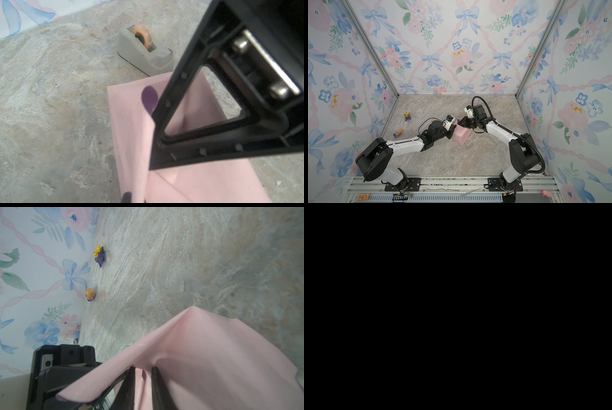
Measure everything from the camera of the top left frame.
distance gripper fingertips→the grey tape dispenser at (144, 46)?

About 11.1 in

